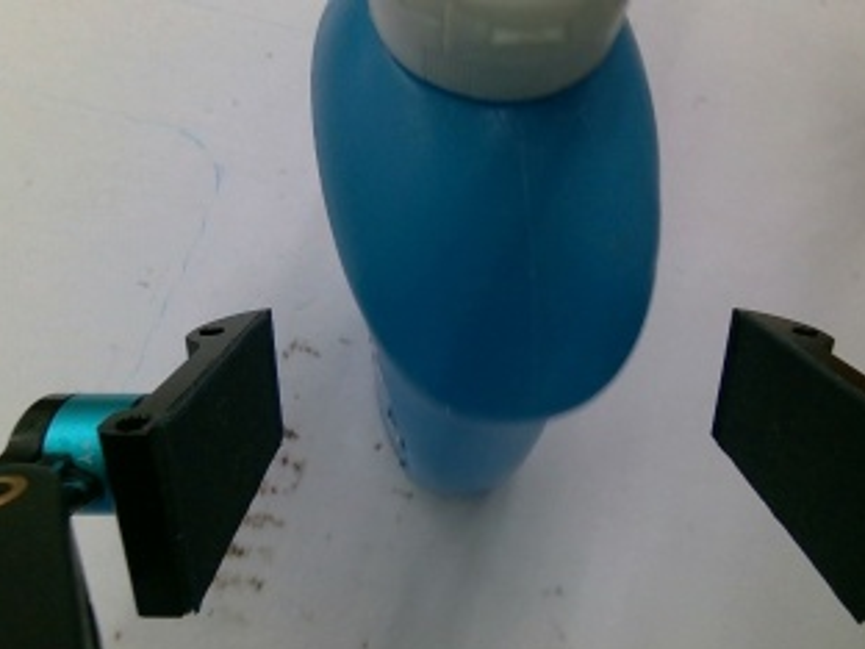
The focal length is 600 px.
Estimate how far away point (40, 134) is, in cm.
27.2
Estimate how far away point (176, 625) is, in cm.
20.8
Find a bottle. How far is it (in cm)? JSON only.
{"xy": [489, 262], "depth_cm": 8.2}
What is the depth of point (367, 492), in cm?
22.6
